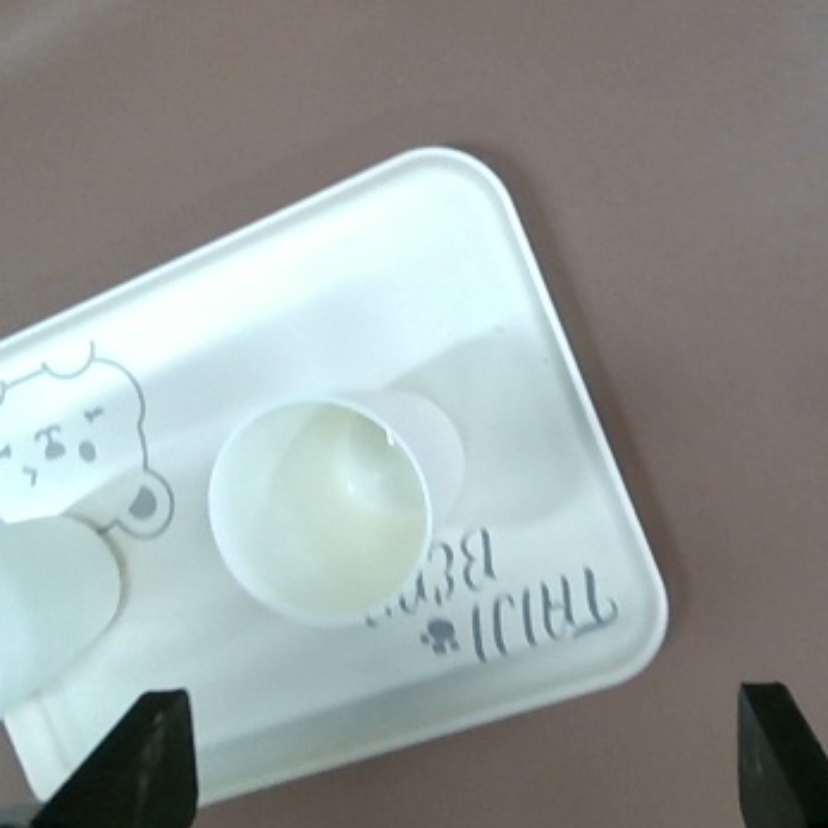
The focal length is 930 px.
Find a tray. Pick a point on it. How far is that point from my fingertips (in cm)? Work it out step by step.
Where the fingertips would meet: pixel (465, 700), depth ≈ 16.4 cm
Tray: pixel (394, 277), depth ≈ 36.7 cm
Ahead = object depth - fingertip depth = 36.7 - 16.4 = 20.3 cm
Right of the fingertips ≈ -4.1 cm
Down from the fingertips ≈ -9.4 cm
Distance = sqrt(ahead^2 + right^2 + down^2) = sqrt(20.3^2 + (-4.1)^2 + (-9.4)^2) = 22.7 cm
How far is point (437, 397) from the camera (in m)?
0.370
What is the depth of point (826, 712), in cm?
35.5
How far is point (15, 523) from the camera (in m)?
0.388
